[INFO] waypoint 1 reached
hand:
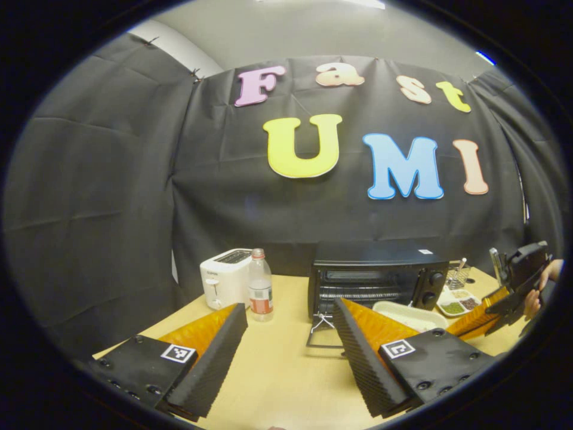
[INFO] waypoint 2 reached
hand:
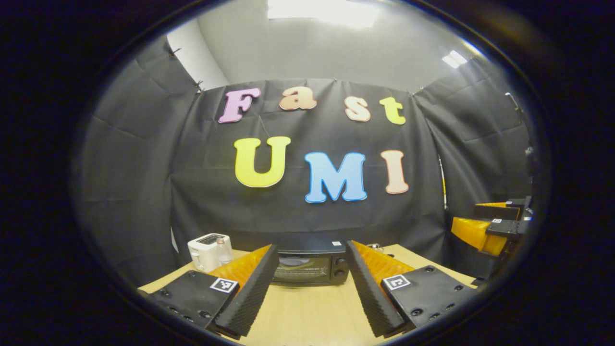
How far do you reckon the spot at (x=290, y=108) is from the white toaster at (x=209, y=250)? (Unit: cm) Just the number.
109.8

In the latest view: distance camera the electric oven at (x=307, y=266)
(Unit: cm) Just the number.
47.7

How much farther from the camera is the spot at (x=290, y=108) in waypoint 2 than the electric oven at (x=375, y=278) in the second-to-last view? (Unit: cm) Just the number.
43.0

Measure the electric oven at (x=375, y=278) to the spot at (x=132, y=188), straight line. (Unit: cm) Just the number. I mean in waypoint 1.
106.4

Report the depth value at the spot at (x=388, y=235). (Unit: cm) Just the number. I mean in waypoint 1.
72.7

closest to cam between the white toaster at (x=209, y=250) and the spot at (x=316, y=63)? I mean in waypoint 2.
white toaster at (x=209, y=250)

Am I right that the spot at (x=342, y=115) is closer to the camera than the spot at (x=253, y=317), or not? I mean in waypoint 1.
No

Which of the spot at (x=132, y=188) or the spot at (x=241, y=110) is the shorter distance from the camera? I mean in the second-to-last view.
spot at (x=132, y=188)

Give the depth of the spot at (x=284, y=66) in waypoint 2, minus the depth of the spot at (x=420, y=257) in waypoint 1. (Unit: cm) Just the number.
152.7

